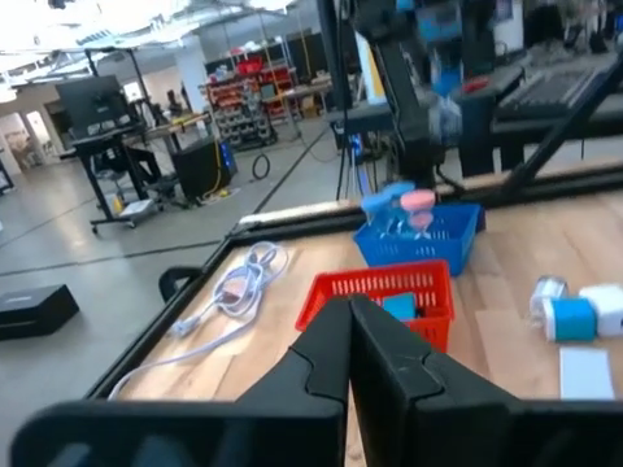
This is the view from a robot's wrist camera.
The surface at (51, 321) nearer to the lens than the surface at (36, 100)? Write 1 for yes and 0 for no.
1

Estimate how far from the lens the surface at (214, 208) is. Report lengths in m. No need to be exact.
~4.1 m

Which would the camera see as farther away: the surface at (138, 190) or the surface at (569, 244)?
The surface at (138, 190)

